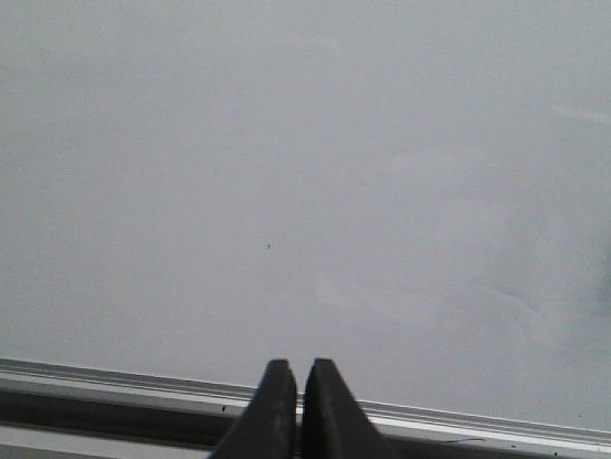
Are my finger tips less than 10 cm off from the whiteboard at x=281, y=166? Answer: no
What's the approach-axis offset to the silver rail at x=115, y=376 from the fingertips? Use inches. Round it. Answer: 6 in along the approach axis.
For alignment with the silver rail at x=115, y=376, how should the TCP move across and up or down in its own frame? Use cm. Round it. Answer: You'd move 10 cm to the left and 10 cm down.
